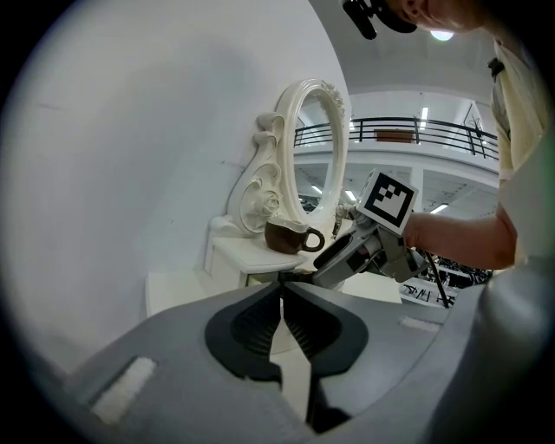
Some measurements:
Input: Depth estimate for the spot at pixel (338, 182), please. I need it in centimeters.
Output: 69.7 centimeters, roughly.
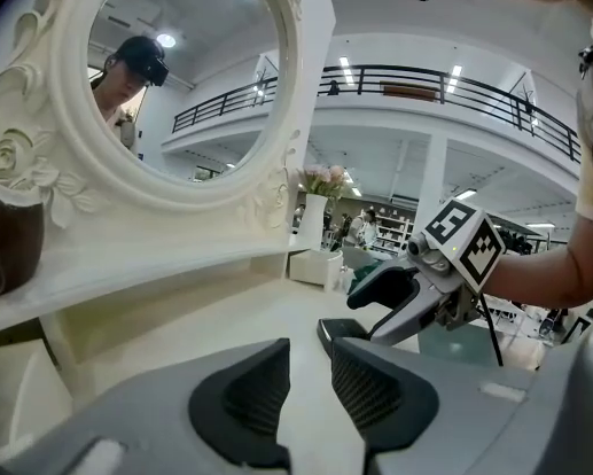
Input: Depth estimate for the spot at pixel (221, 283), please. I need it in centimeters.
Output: 33.5 centimeters, roughly.
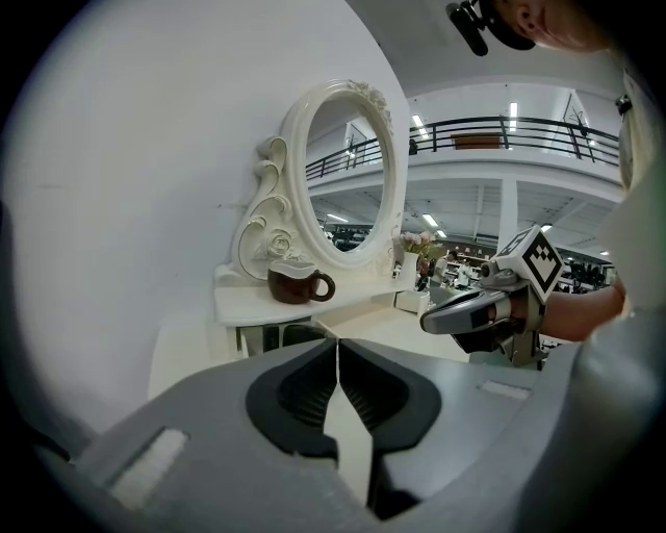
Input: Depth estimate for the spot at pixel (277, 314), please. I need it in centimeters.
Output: 22.7 centimeters, roughly.
